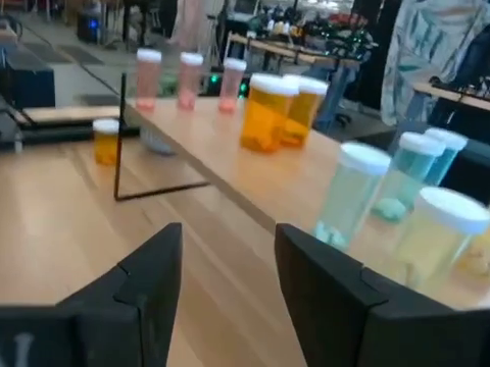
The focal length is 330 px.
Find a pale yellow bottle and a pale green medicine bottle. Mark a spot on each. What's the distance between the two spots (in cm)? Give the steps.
Pale yellow bottle: at (486, 259), depth ~ 19.6 cm
Pale green medicine bottle: at (363, 161), depth ~ 17.4 cm
Gap in the image plane ~ 10.3 cm
Depth gap = 19.6 - 17.4 = 2.2 cm
Distance = sqrt(gap in the image plane**2 + depth gap**2) = sqrt(10.3**2 + 2.2**2) = 10.5 cm
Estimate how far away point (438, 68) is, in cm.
423.5
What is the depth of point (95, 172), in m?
0.530
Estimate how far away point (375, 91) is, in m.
4.948
